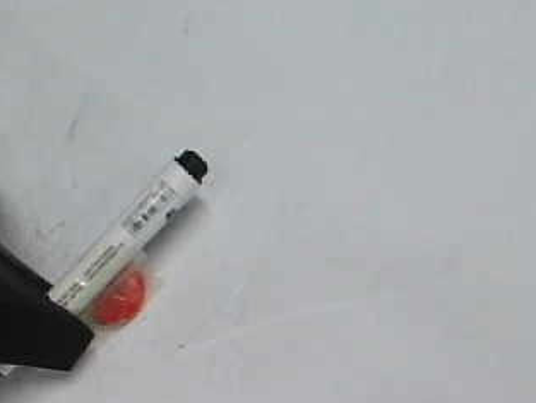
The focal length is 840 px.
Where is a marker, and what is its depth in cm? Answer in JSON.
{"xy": [129, 239], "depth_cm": 33.5}
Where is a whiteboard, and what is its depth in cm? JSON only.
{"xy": [435, 144], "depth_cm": 30.5}
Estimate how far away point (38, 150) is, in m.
0.393
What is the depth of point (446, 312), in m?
0.283
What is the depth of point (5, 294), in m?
0.298
